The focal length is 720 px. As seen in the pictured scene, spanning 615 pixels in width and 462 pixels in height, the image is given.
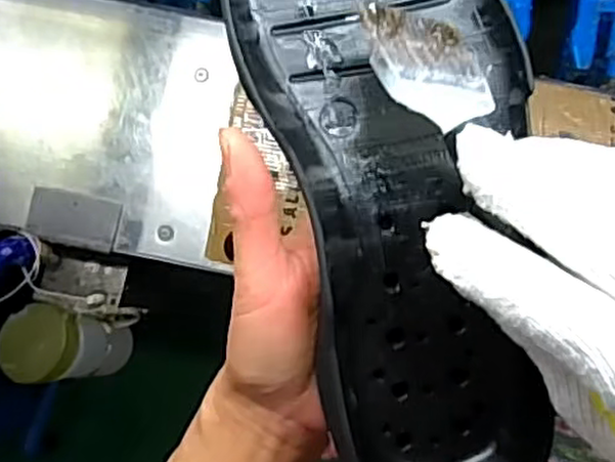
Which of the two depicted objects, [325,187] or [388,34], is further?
[325,187]

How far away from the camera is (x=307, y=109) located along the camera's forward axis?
266 mm

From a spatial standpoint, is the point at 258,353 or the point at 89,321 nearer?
the point at 258,353

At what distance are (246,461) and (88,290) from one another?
49.6cm

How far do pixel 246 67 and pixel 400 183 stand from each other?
0.233 feet

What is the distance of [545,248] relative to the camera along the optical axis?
8.33 inches

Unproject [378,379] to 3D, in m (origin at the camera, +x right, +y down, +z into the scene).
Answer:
(0.027, 0.056, 0.279)

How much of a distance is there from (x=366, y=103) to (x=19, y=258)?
499 millimetres

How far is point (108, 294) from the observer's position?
2.489 ft

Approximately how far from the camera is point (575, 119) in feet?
2.142

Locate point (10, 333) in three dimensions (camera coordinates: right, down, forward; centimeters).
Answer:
(-28.0, 9.5, 72.9)

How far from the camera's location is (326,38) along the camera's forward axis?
26.8 centimetres

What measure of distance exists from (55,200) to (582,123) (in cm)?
50.4

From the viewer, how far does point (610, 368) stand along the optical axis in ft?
0.655

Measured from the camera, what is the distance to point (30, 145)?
71.4 cm

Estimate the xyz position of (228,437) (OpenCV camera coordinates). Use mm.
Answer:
(-32, 85, 311)

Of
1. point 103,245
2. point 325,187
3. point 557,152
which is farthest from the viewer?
point 103,245

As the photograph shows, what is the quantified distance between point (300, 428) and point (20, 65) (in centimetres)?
54.8

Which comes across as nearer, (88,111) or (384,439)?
(384,439)

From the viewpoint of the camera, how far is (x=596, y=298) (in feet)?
0.679

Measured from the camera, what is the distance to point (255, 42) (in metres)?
0.264

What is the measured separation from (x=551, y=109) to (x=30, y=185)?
0.500 metres

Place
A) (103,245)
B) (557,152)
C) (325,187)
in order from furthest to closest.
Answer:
(103,245) → (325,187) → (557,152)
